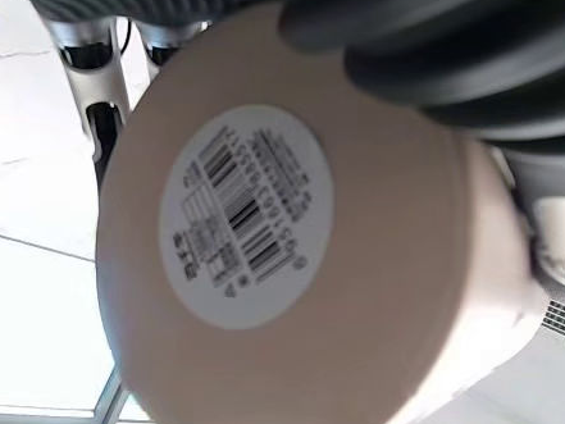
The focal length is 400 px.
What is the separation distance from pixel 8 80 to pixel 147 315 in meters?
1.375

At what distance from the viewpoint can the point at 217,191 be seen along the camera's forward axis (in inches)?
3.40

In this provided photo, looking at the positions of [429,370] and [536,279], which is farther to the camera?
[536,279]

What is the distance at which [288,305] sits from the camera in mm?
77

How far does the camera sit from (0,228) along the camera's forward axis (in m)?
1.251

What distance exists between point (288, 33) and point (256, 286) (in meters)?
0.046

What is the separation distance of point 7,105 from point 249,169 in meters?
1.395

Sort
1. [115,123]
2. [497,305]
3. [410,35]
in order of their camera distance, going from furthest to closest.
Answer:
[115,123] > [497,305] > [410,35]

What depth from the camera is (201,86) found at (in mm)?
92

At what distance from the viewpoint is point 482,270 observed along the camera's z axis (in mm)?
67

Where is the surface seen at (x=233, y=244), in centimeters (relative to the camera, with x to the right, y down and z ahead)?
(-1.0, 0.7, 8.4)

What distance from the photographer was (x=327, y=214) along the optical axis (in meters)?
0.075

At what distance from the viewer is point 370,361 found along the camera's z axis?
0.227ft

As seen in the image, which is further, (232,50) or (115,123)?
(115,123)

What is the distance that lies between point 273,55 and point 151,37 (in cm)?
4.8

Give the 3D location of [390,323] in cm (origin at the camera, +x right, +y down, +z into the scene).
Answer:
(1.8, 1.9, 6.8)

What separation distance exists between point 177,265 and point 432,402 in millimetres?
60

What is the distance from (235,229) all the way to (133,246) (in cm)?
3.3

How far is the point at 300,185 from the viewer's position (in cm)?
7.8

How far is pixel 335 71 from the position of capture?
7.7 cm

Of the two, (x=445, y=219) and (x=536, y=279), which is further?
(x=536, y=279)

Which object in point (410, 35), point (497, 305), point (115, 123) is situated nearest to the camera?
point (410, 35)

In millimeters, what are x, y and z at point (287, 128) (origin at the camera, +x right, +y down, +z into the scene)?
(1, -16, 80)
